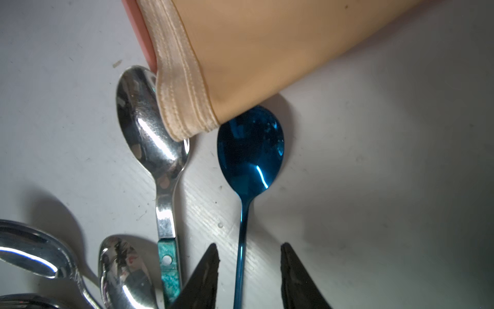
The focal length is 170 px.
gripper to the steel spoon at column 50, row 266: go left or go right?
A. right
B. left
B

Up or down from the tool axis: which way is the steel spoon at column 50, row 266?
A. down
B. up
A

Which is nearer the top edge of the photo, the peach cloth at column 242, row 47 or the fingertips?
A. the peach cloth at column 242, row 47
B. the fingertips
A

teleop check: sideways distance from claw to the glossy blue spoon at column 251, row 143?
right 0.3 centimetres

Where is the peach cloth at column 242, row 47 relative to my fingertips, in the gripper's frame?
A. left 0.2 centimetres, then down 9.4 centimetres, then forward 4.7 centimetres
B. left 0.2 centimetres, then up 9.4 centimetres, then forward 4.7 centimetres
B

